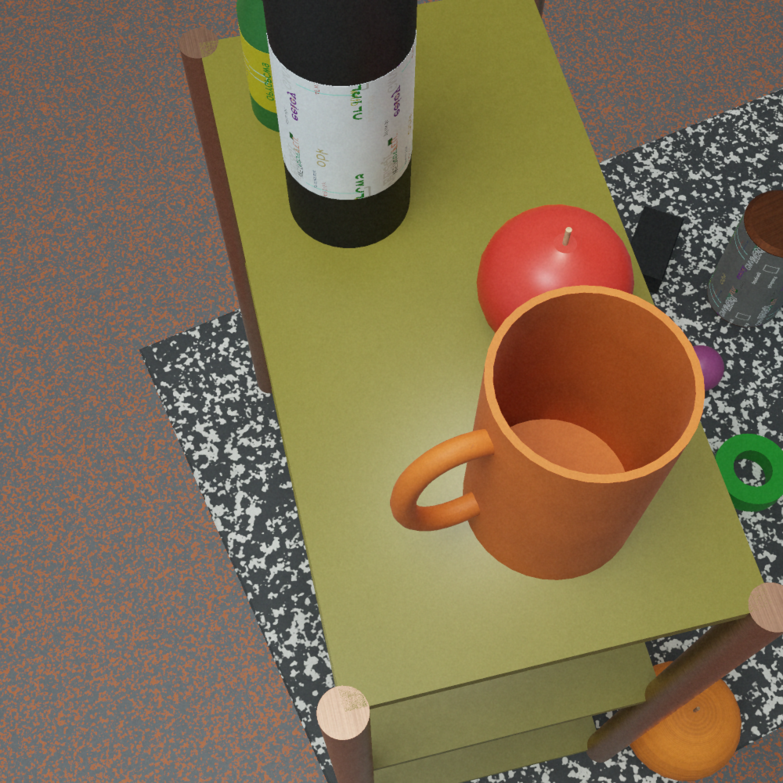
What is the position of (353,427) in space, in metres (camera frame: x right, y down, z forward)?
(-0.017, 0.016, 0.495)

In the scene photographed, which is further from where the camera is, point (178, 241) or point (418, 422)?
point (178, 241)

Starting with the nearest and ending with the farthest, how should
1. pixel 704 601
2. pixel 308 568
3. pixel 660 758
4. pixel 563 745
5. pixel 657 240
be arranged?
1. pixel 704 601
2. pixel 660 758
3. pixel 563 745
4. pixel 308 568
5. pixel 657 240

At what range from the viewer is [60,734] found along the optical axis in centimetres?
165.0

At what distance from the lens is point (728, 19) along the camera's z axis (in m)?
2.269

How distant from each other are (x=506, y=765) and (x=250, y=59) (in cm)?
54.4

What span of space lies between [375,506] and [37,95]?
1.934 m

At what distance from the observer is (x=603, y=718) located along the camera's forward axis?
33.14 inches

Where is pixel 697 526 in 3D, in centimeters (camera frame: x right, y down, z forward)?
(13.1, 5.8, 47.6)

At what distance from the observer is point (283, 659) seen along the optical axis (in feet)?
2.819

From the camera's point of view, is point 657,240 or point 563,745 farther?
point 657,240

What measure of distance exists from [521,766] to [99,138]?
165.1cm

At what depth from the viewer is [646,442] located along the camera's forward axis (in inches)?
17.57

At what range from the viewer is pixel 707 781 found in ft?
5.342

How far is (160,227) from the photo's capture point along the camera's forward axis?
204.1 centimetres

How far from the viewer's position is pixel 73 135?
2.131 meters

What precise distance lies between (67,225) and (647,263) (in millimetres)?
1352
